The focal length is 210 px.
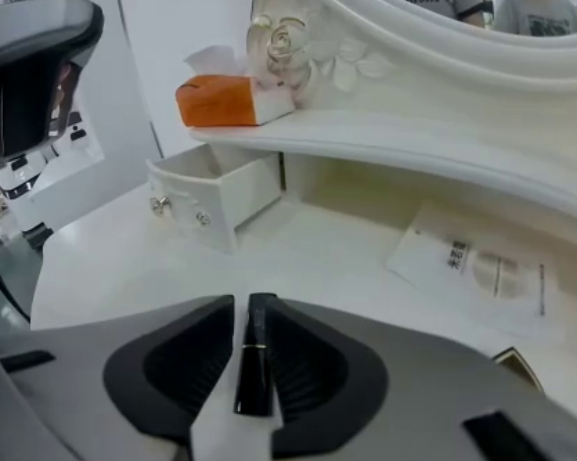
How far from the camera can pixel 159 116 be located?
62.5 centimetres

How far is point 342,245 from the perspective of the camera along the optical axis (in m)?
0.198

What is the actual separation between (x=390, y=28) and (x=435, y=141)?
0.421 ft

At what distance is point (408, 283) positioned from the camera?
0.159 m

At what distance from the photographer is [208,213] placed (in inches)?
6.95

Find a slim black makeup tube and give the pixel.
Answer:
(256, 357)

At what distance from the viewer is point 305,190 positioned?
25.8 centimetres

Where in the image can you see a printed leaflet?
(490,266)

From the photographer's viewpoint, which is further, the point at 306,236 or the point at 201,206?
the point at 306,236

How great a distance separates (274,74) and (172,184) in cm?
21.8

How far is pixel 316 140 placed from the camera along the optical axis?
0.535 feet

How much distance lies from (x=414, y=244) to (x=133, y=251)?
0.297 m

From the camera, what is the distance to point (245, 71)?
0.700 feet

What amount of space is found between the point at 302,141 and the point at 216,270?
0.139 meters

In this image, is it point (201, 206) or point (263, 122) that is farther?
point (263, 122)

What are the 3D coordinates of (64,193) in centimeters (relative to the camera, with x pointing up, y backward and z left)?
(10.7, -54.1, 88.2)

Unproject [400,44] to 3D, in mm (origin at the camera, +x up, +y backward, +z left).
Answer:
(179, -152, -123)

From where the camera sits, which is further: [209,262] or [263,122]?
[263,122]

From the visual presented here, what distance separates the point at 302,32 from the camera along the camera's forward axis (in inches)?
7.45
